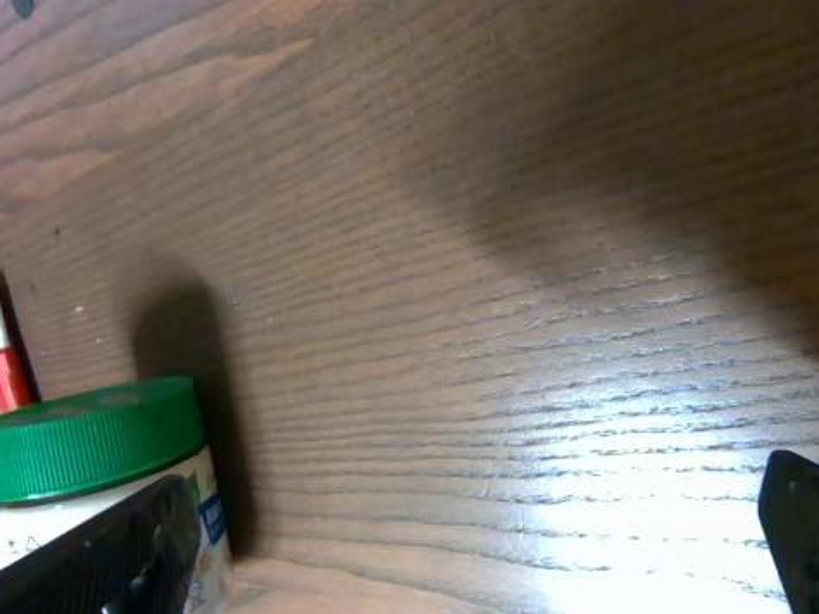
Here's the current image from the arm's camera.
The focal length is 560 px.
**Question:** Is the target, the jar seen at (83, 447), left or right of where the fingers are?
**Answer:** left

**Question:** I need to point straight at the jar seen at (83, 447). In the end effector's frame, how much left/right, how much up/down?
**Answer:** left 116 mm, down 38 mm

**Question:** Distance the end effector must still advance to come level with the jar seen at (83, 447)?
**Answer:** about 63 mm

